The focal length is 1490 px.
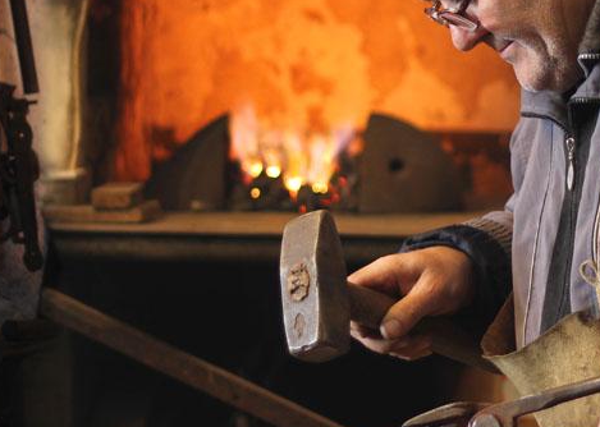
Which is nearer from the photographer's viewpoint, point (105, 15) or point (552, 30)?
point (552, 30)

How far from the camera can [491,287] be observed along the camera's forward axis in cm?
252

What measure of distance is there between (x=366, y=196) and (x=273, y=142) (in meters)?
0.65

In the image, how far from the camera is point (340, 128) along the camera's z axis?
572cm

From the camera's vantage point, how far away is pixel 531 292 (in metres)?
2.30

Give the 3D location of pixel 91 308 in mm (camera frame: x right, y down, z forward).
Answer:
(-655, 298, 4730)

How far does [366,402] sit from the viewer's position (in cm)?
552

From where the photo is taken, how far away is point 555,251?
2.23 meters

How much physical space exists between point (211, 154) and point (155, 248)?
2.52ft

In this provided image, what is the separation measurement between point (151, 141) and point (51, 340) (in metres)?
1.52

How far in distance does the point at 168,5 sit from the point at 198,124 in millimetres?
483

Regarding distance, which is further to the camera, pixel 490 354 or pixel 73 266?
pixel 73 266

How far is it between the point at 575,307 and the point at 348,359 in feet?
11.2

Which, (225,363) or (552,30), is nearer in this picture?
(552,30)

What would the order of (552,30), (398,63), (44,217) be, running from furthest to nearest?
(398,63) > (44,217) > (552,30)

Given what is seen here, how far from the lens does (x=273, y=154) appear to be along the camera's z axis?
18.7 ft

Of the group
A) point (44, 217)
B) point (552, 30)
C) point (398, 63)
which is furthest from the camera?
point (398, 63)

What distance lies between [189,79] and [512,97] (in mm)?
1266

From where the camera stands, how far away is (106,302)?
5.11m

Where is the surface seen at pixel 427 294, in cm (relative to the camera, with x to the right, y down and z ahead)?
(21, 13, 244)

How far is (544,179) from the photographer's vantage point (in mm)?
2328

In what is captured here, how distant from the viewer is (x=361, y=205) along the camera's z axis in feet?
17.1

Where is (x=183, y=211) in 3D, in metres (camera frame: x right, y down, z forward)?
(-0.42, -0.01, 5.42)
